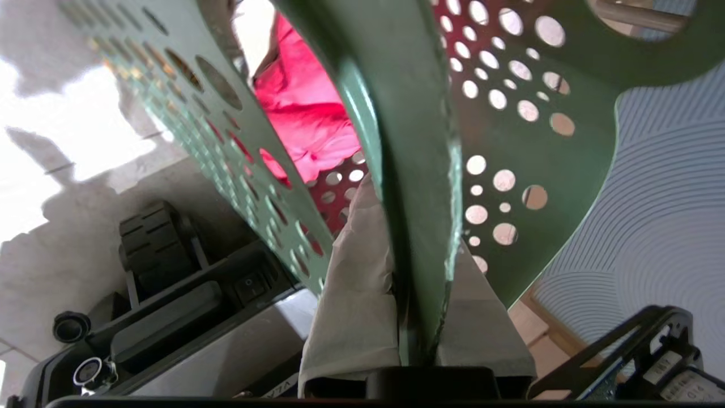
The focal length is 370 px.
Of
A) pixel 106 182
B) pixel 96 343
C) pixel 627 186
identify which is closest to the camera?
pixel 96 343

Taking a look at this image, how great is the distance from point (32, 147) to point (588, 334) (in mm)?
1097

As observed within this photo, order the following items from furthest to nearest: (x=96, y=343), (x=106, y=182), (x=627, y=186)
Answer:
(x=627, y=186) → (x=106, y=182) → (x=96, y=343)

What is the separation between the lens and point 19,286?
457mm

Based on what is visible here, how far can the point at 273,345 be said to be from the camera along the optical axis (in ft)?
1.157

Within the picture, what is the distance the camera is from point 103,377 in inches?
12.03

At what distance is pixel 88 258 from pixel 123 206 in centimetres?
8.8

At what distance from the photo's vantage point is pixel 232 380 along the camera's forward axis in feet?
1.133

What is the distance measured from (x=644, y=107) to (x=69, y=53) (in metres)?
0.841

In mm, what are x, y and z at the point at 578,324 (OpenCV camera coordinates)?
(535, 290, 907)

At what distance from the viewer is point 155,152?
459 mm

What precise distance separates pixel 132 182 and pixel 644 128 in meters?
0.825

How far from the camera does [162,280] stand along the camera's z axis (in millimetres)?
382

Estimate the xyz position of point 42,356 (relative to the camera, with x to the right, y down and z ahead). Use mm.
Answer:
(-456, 212, 526)

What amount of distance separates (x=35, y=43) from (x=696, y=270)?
39.59 inches

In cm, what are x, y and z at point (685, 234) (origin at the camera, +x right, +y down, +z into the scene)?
(58.2, 4.9, 65.6)

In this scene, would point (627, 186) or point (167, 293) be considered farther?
point (627, 186)

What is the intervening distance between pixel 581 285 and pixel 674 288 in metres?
0.181

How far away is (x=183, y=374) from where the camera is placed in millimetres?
306

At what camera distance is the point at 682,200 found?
64.3cm

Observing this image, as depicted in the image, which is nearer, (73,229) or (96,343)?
(96,343)

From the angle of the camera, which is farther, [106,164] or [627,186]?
[627,186]

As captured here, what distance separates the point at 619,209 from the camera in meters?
0.733
